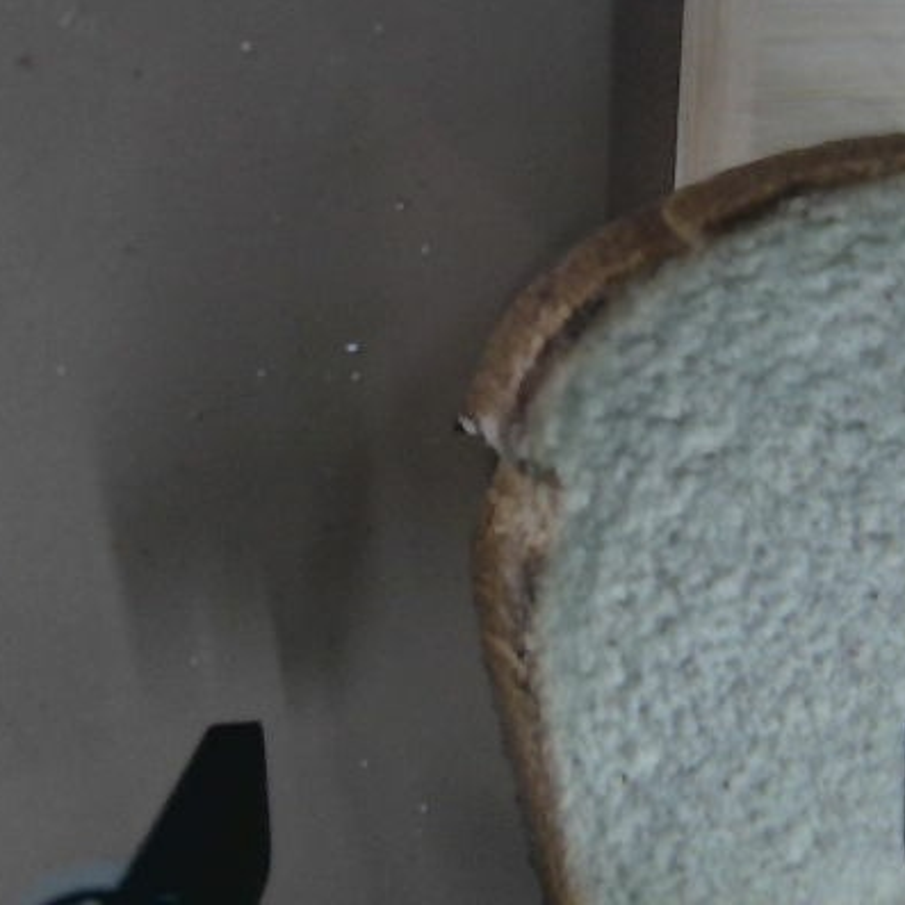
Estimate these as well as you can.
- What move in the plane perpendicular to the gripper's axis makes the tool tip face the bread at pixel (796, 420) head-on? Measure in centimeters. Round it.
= 3 to the right / 5 up
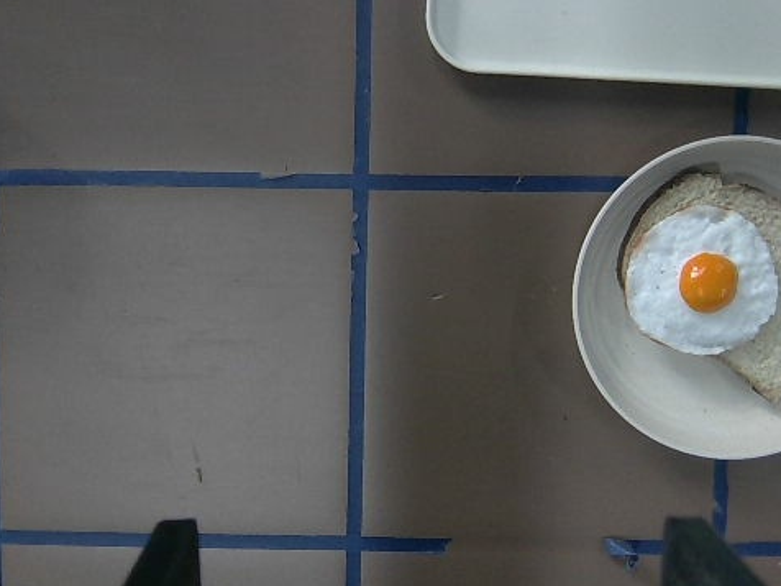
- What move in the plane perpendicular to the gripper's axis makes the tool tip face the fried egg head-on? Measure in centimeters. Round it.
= 19 to the right / 2 up
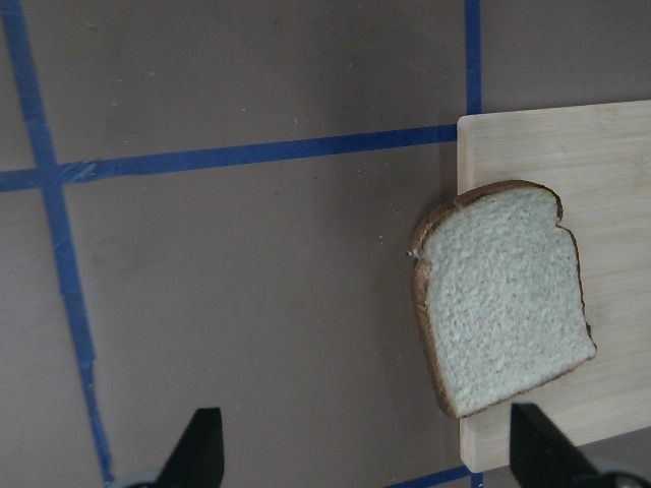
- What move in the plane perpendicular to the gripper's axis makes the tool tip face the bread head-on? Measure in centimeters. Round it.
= 9 to the right / 2 up
